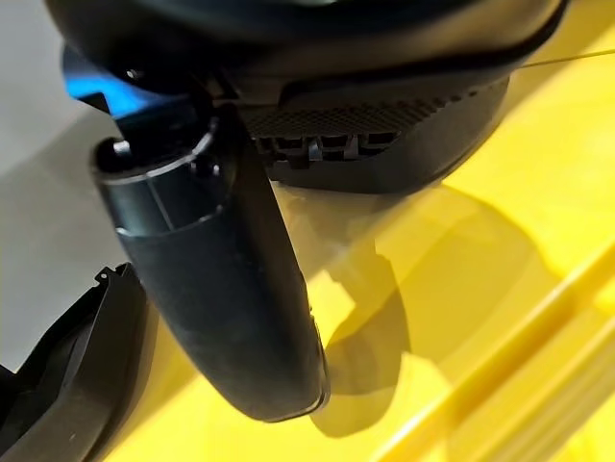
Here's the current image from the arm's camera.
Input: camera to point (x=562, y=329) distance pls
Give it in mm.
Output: ~91 millimeters
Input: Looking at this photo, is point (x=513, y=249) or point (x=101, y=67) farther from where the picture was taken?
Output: Point (x=513, y=249)
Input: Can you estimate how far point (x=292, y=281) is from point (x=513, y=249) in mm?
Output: ~94 millimeters
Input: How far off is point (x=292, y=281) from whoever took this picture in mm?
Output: ~66 millimeters
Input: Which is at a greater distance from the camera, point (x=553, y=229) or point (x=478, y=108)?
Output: Point (x=478, y=108)
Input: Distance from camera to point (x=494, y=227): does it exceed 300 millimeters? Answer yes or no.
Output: No
